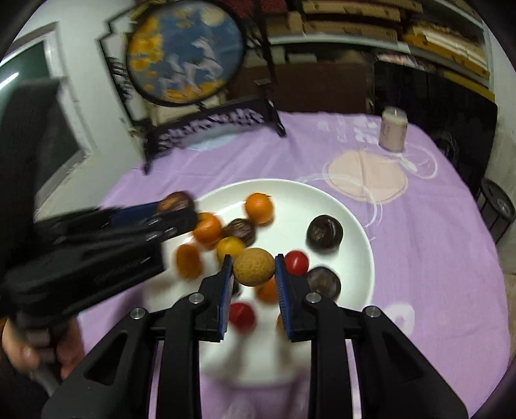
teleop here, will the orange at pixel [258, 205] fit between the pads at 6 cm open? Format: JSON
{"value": true}
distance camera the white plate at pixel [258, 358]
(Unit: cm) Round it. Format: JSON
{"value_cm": 15}
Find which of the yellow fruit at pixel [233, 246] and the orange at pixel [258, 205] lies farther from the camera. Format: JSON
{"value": "orange"}
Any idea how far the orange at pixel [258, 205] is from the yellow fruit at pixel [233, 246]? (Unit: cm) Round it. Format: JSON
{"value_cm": 6}
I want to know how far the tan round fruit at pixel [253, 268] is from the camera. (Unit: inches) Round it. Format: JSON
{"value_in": 4}
